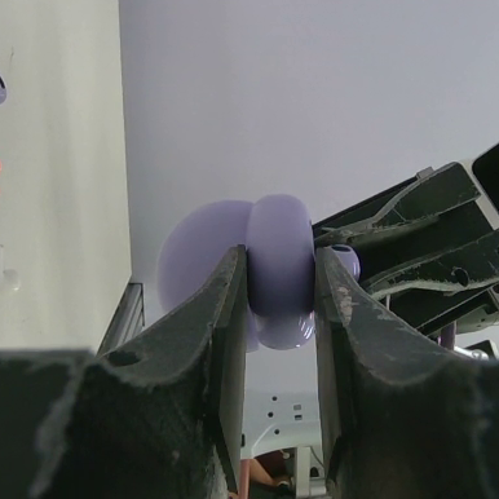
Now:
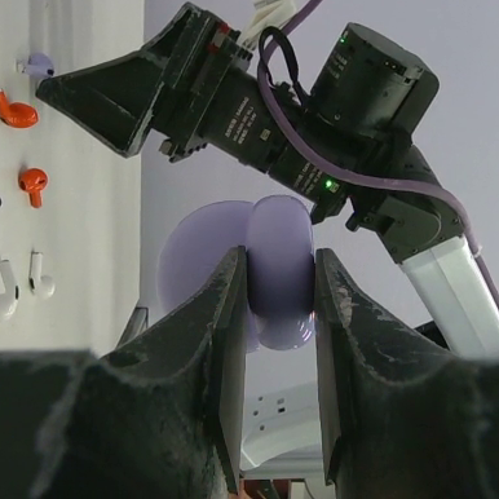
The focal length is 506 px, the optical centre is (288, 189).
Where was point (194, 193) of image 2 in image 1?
[179, 165]
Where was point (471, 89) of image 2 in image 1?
[465, 45]
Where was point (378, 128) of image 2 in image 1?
moved
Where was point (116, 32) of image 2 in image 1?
out of view
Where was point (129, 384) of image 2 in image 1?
on the gripper
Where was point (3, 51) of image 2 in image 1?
out of view
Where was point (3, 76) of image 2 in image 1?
out of view
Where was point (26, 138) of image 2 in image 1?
out of view
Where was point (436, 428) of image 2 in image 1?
on the gripper
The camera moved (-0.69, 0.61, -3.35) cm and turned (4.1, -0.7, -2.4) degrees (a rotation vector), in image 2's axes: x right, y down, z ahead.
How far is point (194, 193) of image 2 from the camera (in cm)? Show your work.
Same point in image 1: (179, 165)
Lens distortion: small
With the camera's turn undone = (179, 165) rotated by (-4.1, 0.7, 2.4) degrees = (186, 197)
Disparity in x = 186 − 194 = -8 px, too small to triangulate
Estimated depth ≈ 82.3 cm
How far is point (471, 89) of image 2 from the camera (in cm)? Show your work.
Same point in image 1: (465, 45)
Lens distortion: small
With the camera's turn undone = (465, 45) rotated by (-4.1, 0.7, 2.4) degrees = (474, 90)
Disparity in x = 474 − 471 = 3 px, too small to triangulate
Estimated depth ≈ 84.2 cm
